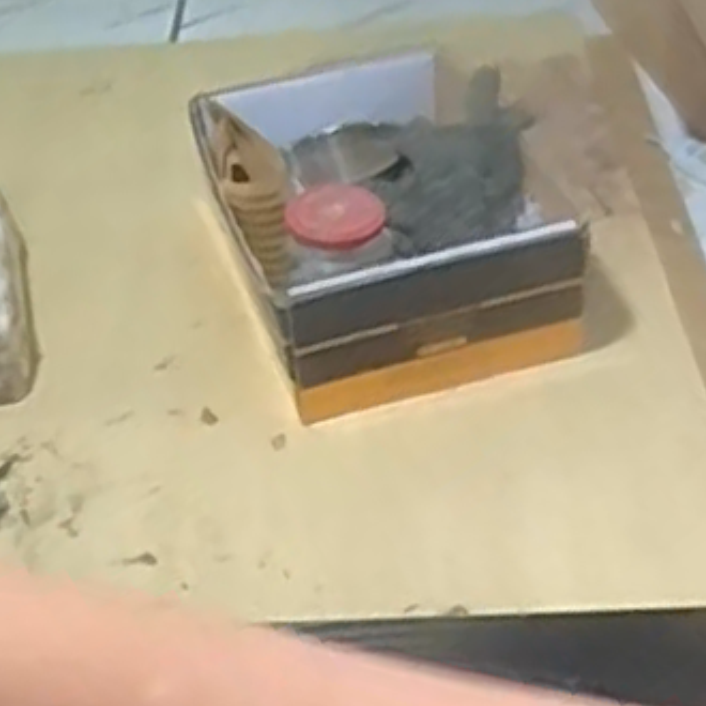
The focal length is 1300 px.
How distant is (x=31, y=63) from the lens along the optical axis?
4.797 ft

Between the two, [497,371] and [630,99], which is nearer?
[497,371]

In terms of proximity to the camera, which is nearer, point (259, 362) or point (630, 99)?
point (259, 362)

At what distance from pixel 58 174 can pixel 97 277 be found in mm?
216

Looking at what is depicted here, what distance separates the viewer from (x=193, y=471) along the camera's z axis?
2.864 ft

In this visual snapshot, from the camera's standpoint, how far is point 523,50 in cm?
131.4

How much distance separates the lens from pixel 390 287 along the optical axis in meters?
0.85

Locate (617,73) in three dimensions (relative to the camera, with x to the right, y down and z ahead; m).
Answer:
(0.261, -0.275, 1.299)

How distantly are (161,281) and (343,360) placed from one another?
252 millimetres

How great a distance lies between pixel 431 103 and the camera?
109.6 centimetres

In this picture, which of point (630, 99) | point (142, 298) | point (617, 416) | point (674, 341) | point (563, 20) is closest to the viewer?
point (617, 416)

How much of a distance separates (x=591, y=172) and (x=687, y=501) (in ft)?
1.34

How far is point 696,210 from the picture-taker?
3.545 feet

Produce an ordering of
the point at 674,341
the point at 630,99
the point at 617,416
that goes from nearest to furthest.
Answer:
the point at 617,416, the point at 674,341, the point at 630,99

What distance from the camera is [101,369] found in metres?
0.99

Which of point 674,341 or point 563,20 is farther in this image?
point 563,20

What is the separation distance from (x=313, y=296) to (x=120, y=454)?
176 mm

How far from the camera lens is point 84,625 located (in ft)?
0.72

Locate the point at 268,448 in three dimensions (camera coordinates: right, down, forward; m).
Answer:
(-0.058, 0.065, 0.879)

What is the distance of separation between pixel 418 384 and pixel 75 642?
682 mm

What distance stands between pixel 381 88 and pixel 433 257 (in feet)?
0.94

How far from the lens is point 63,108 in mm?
1339

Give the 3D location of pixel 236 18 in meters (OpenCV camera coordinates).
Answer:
(-0.143, -0.409, 1.612)
